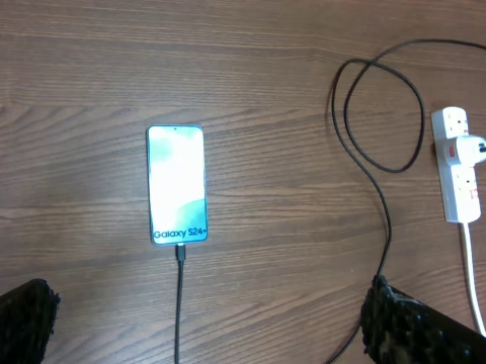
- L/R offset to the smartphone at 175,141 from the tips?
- My estimate is 0.051 meters to the left.
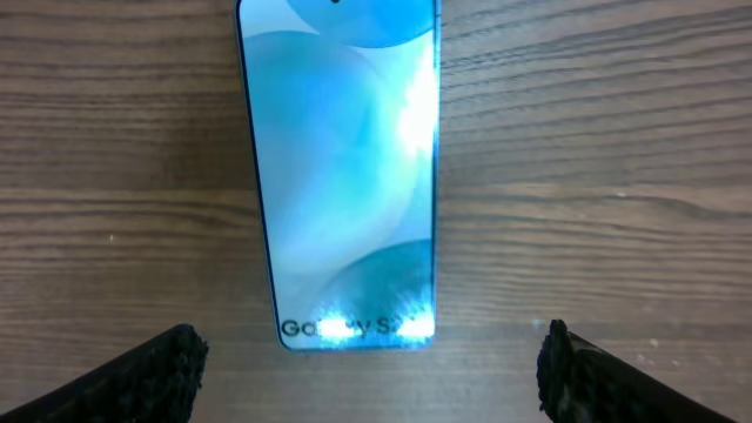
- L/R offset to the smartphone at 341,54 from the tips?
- My estimate is 0.013 meters to the left.
